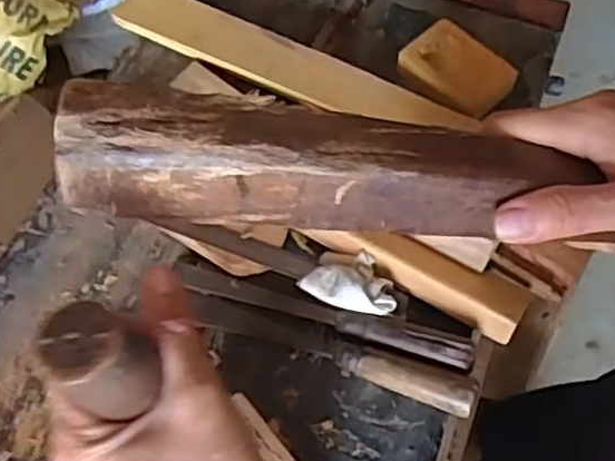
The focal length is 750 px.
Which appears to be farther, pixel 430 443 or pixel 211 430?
pixel 430 443

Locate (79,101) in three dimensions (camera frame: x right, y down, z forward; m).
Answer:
(-0.089, -0.050, 0.304)

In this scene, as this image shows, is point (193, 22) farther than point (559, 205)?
Yes

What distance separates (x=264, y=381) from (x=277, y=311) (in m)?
0.057

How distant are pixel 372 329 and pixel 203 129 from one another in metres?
0.315

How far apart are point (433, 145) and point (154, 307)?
0.137m

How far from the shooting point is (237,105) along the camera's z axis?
0.316 meters

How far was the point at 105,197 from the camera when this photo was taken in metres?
0.316

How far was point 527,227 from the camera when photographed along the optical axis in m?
0.309

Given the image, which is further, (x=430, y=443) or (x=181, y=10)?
(x=181, y=10)

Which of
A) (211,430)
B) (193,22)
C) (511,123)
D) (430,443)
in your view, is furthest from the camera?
(193,22)

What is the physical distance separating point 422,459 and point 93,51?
1025 mm

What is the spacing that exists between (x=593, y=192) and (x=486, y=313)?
28.4 centimetres

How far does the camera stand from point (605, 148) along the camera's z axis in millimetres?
309

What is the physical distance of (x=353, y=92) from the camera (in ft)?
2.228

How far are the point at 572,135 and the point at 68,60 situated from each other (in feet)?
3.864

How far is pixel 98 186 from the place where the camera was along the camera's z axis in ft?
1.020

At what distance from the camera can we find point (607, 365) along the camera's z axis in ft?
4.124

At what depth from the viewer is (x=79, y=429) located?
29.6 cm

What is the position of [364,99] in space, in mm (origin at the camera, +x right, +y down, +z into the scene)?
(53, -117, 677)

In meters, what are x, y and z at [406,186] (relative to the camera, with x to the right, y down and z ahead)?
(0.042, -0.018, 0.311)

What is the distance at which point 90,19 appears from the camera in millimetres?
1315

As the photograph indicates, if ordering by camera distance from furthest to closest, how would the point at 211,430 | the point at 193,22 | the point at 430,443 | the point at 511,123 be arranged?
the point at 193,22 → the point at 430,443 → the point at 511,123 → the point at 211,430
